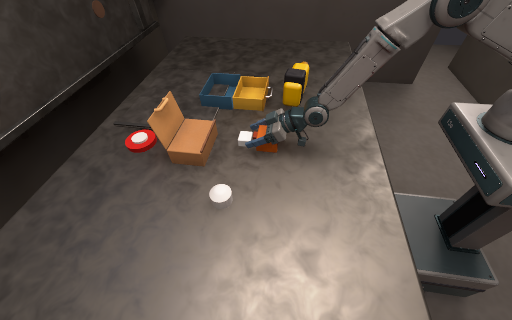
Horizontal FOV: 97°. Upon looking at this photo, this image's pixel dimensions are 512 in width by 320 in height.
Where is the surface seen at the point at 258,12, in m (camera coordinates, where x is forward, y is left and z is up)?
(2.212, -0.024, 1.429)

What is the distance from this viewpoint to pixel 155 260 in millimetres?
532

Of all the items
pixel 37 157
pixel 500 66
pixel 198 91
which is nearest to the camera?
pixel 198 91

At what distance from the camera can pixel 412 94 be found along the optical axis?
2.357 m

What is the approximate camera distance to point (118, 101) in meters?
1.957

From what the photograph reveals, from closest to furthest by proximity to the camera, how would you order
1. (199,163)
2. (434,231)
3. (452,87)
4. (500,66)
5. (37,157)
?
(199,163)
(434,231)
(37,157)
(500,66)
(452,87)

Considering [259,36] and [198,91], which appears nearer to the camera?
[198,91]

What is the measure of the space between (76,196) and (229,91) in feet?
2.224

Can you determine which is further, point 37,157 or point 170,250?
point 37,157

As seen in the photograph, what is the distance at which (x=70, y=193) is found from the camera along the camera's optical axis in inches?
26.23

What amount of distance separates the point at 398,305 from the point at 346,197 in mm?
260

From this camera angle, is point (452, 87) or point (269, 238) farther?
point (452, 87)

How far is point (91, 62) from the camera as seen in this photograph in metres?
1.167

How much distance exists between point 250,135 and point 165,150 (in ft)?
0.964

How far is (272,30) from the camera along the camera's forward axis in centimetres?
231.1

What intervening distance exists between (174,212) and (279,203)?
28.5cm

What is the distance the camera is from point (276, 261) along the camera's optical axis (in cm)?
52.4

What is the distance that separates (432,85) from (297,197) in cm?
271.3

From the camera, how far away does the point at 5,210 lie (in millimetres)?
1226

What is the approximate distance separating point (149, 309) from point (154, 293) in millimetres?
29

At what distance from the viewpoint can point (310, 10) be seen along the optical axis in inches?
84.04

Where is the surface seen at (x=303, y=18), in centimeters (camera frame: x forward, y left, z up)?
(219.1, -45.6, 135.8)

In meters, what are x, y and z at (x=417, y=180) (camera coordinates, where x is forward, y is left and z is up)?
(1.623, -1.148, -0.146)
